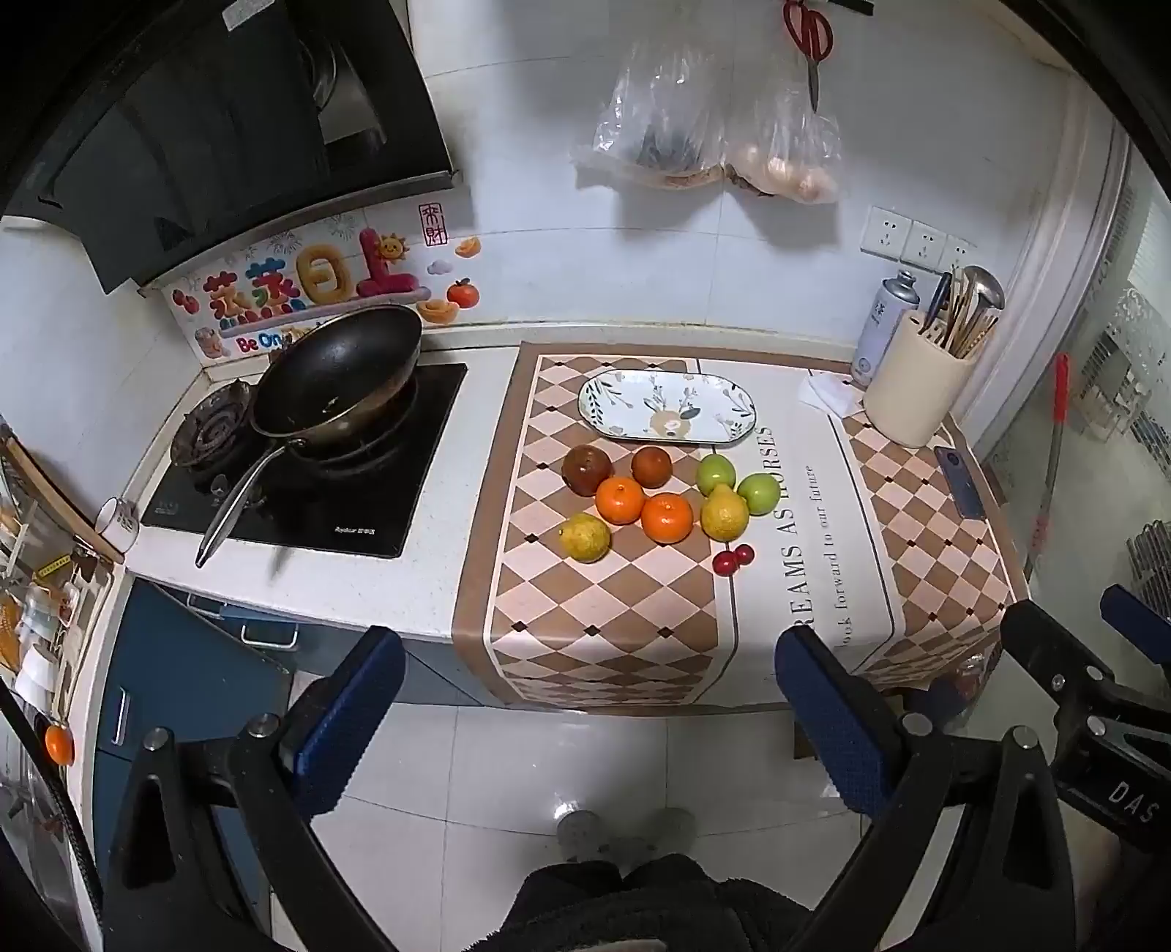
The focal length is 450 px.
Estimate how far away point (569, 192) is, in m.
0.583
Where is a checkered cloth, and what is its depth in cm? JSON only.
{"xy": [623, 623], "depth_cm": 49.8}
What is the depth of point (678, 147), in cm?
43.0
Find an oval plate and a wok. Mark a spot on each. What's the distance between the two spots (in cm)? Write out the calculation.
Oval plate: at (667, 407), depth: about 69.6 cm
Wok: at (337, 376), depth: about 68.8 cm
Offset across the image: about 57.4 cm
Depth offset = 69.6 - 68.8 = 0.8 cm
Distance = sqrt(offset across the image^2 + depth offset^2) = sqrt(57.4^2 + 0.8^2) = 57.4 cm
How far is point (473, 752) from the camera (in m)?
1.066
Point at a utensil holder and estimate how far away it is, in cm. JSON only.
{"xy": [919, 384], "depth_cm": 55.7}
